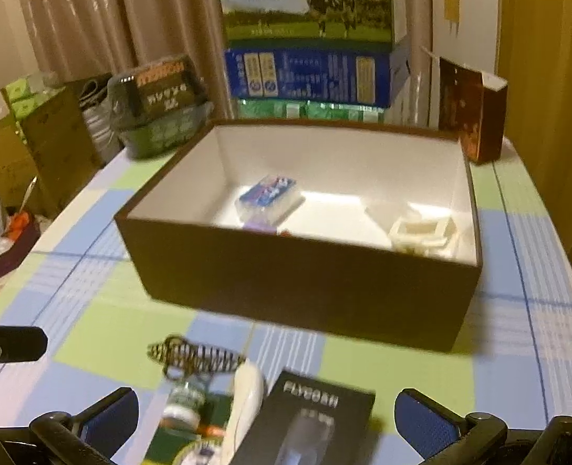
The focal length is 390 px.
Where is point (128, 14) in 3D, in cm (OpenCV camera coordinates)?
(-64.0, -95.8, 139.4)

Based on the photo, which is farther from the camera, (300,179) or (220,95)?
(220,95)

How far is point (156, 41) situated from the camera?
4.758ft

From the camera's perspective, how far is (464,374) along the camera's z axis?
12.44 inches

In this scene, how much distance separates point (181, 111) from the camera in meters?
0.699

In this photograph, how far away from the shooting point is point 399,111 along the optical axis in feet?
2.211

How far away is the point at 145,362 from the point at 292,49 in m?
0.487

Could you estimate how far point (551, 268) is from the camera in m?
0.409

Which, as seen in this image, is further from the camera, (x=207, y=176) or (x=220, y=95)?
(x=220, y=95)

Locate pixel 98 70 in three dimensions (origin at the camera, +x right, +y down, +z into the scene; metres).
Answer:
(-0.862, -0.806, 1.606)

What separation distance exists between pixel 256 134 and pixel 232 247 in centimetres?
24.8

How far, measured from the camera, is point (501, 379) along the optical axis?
1.002 ft

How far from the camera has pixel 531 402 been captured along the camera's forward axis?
11.02 inches

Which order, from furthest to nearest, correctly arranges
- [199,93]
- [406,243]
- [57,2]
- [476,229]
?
1. [57,2]
2. [199,93]
3. [406,243]
4. [476,229]

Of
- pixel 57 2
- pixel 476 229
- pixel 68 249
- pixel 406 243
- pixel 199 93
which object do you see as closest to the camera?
pixel 476 229

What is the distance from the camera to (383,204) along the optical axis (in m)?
0.528

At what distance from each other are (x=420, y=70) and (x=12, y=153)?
56.91 inches

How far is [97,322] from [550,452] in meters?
0.447

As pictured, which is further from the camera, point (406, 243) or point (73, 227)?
point (73, 227)

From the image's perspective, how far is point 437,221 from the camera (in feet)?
1.307

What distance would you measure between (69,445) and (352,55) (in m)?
0.579

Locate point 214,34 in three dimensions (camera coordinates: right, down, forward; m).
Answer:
(-0.278, -0.822, 1.447)

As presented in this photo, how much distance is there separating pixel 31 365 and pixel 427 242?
1.506 feet
